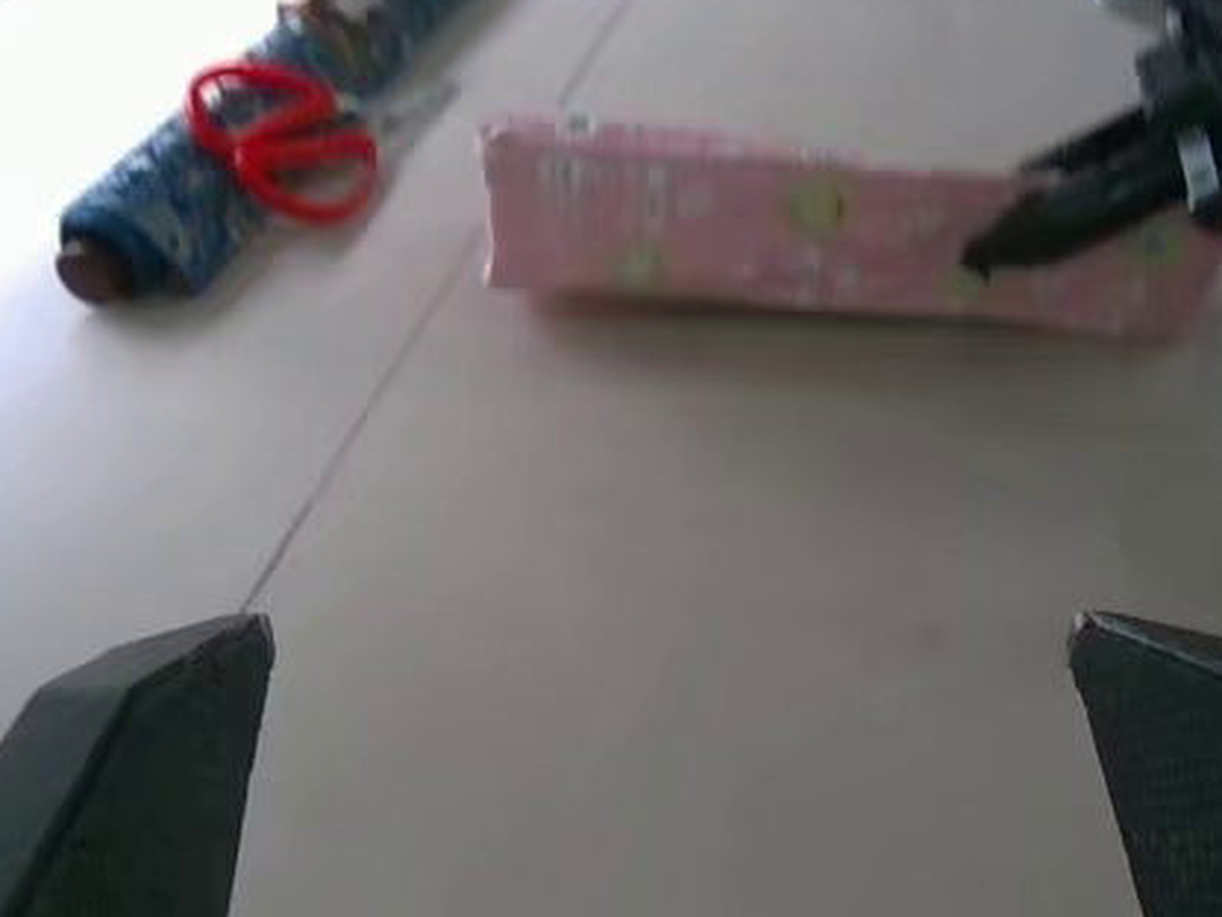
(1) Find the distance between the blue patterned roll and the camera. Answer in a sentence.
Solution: The blue patterned roll sits about 47 centimeters away.
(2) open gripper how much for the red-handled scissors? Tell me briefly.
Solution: Roughly 9 centimeters.
